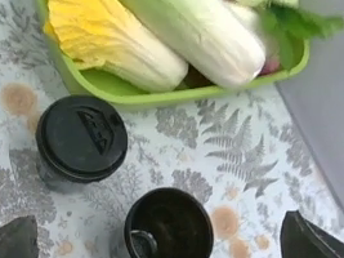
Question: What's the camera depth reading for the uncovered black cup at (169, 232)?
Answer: About 55.2 centimetres

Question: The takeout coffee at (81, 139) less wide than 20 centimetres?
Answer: Yep

